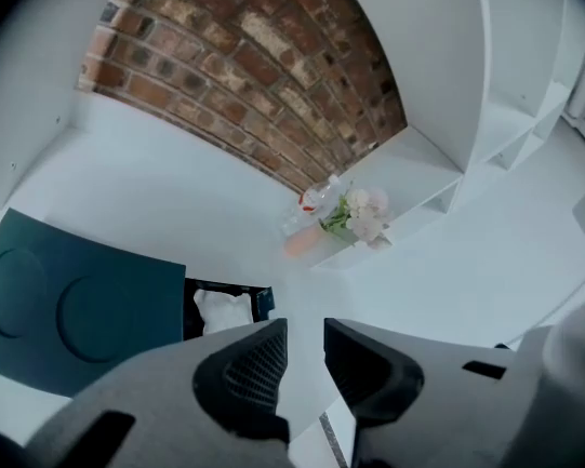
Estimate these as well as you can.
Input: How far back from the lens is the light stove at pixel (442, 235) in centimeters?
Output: light stove not visible
Input: how far is it the point at (238, 177) to the point at (252, 211)
Give it in centimeters.
Output: 10
Input: Of the point at (408, 304) and the point at (292, 137), which is a longer way from the camera?
Output: point at (408, 304)
Input: What's the depth of the box at pixel (262, 299) in this frame in centimeters?
Output: 29
